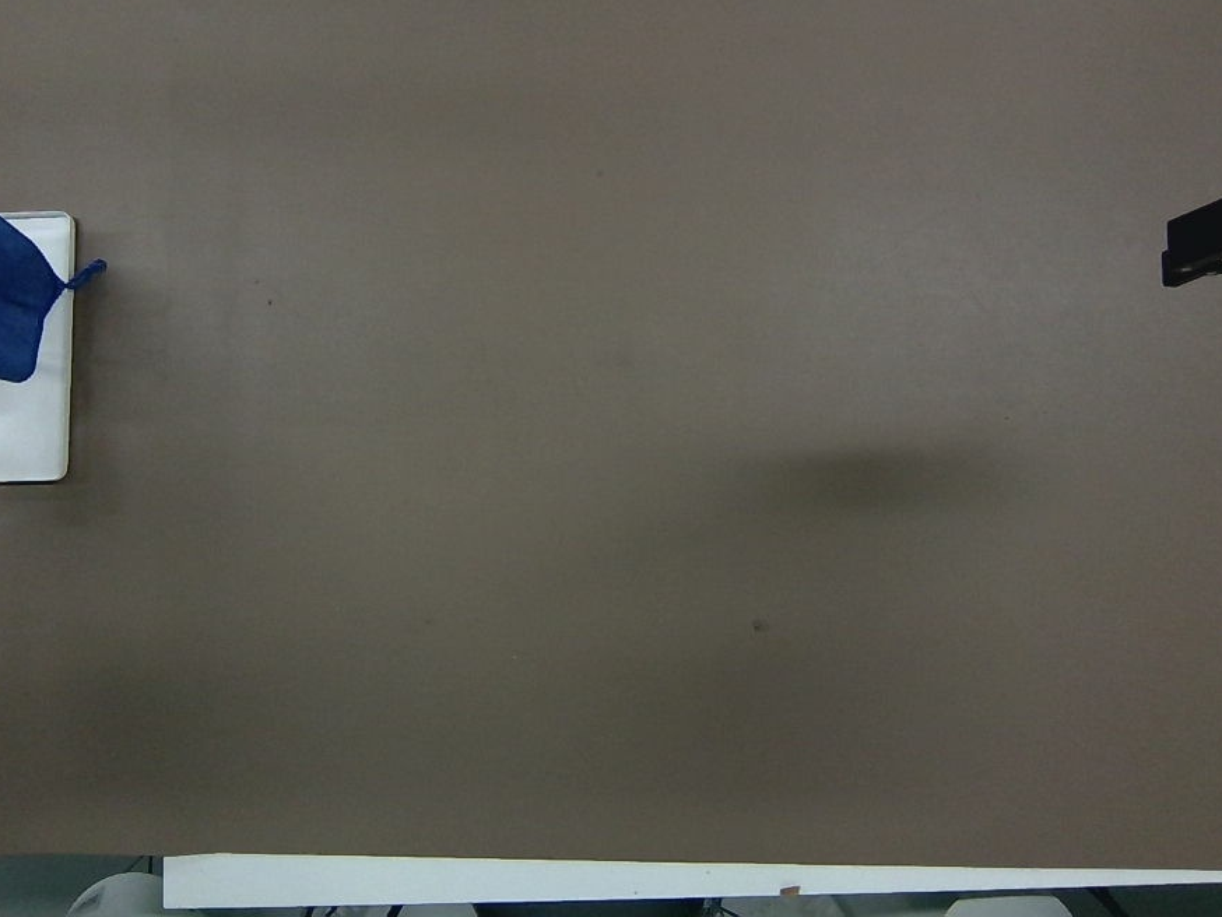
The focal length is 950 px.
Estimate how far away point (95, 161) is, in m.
0.873
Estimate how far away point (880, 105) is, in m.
0.879
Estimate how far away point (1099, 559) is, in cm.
84.3
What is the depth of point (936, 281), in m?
0.861
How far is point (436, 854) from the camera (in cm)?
81.8
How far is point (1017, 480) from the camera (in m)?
0.846
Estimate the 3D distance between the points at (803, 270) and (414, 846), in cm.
61.0
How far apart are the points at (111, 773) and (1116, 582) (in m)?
0.890
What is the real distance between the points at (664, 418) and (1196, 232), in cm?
43.8
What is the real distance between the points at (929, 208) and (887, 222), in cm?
4.2
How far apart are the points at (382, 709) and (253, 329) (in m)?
0.356
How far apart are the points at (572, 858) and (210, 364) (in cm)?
53.7
